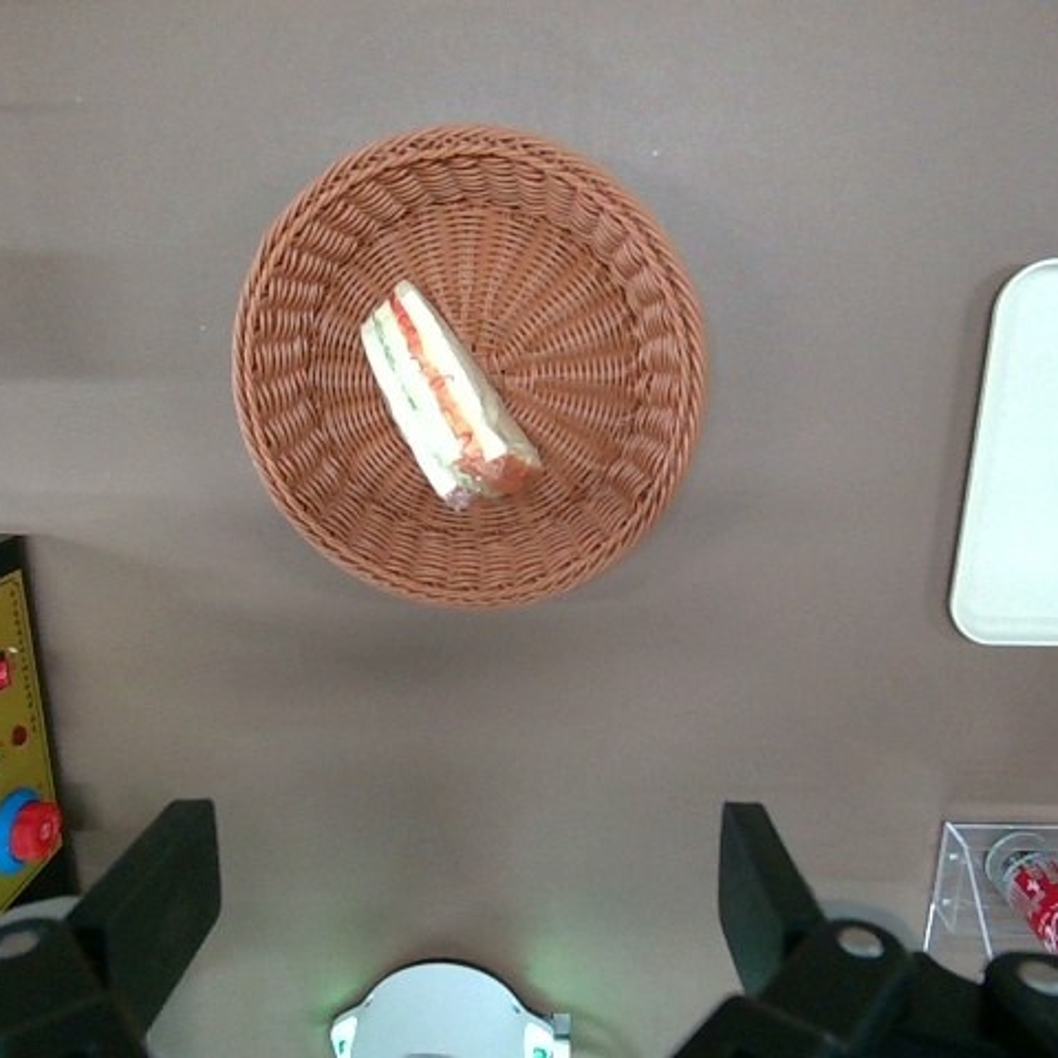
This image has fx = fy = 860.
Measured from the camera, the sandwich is 48.7 centimetres away.
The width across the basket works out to 29.2 centimetres.
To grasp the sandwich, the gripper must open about 5.6 centimetres.
